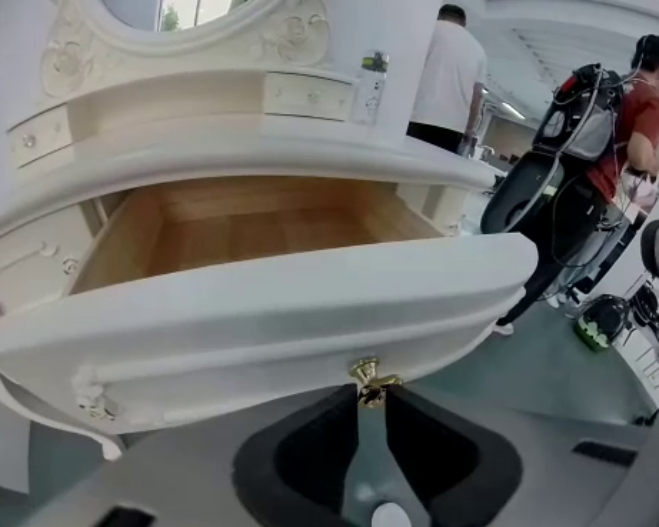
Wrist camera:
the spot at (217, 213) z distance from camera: 29.8 cm.
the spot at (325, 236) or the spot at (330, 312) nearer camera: The spot at (330, 312).
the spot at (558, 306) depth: 110.0 cm.
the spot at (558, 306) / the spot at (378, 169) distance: 201.1 cm.
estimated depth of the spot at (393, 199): 26.6 cm.
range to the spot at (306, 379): 11.4 cm.
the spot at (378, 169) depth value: 18.3 cm.
